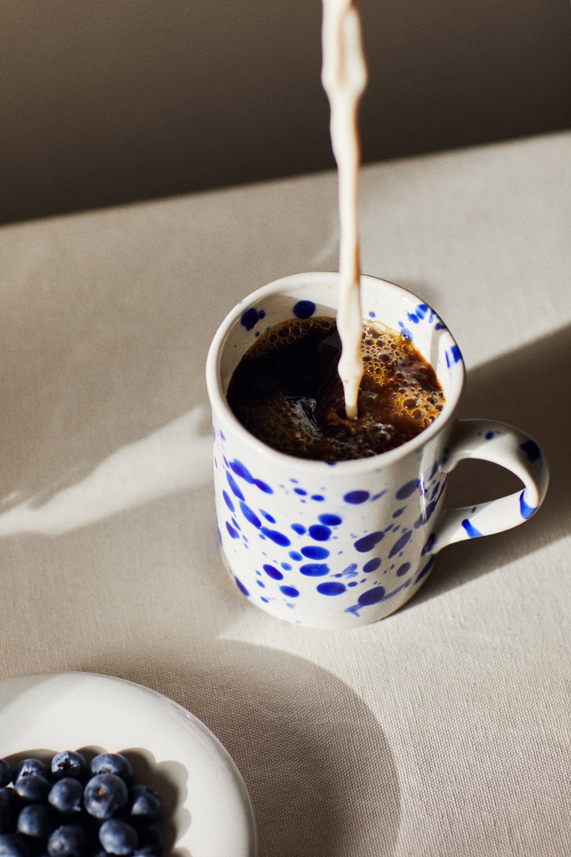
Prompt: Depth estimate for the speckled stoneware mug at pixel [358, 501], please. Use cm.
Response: 35.3

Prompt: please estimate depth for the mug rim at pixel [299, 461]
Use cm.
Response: 34.4

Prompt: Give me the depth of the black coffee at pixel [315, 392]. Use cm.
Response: 40.1

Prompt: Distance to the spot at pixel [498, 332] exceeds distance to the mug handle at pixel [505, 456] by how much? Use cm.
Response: 13.6

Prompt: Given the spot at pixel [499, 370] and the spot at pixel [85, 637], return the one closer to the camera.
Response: spot at pixel [85, 637]

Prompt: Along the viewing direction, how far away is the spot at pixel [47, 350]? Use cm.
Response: 50.6

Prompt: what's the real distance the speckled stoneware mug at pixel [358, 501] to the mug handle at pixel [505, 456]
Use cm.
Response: 5.5

